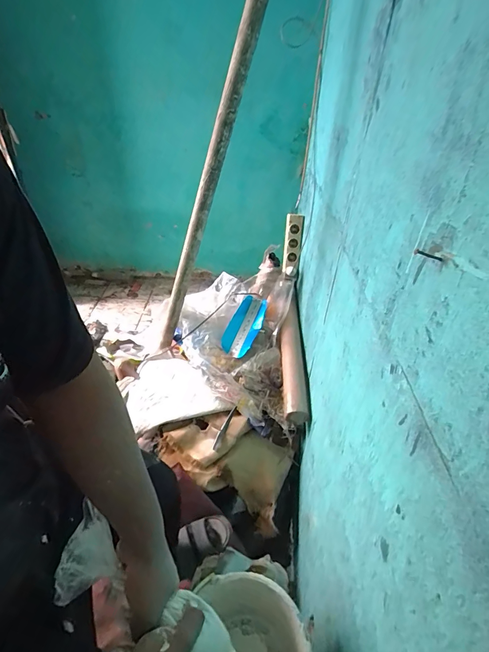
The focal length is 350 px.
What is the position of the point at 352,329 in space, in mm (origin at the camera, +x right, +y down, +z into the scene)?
(208, 7, 678)

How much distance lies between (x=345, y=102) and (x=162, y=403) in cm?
102.9

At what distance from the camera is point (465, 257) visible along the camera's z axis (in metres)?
0.341

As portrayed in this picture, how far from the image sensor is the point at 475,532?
0.297 m

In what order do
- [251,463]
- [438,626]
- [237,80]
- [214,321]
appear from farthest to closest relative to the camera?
[214,321] → [251,463] → [237,80] → [438,626]

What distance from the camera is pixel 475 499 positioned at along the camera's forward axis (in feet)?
0.990

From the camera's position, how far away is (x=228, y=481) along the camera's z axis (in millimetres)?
1082

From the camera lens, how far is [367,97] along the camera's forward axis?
0.752 metres

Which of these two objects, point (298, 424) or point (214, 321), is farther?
point (214, 321)

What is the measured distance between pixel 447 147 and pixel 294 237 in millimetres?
1019

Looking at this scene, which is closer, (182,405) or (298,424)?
(298,424)

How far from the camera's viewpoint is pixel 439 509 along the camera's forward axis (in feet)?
1.150

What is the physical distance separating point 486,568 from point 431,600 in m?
0.106

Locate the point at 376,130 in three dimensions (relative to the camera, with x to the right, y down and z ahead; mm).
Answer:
(248, -369, 668)

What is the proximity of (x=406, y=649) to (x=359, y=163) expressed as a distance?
802 mm

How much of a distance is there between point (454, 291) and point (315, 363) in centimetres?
67.4

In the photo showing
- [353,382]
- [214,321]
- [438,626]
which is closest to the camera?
[438,626]

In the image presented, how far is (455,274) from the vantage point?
13.97 inches

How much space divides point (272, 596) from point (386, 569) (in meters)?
0.179

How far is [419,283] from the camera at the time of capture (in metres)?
0.433

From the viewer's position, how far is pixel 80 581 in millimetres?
385

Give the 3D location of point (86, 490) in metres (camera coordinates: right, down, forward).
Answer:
(-0.172, 0.180, 0.387)

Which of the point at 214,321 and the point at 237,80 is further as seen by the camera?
the point at 214,321
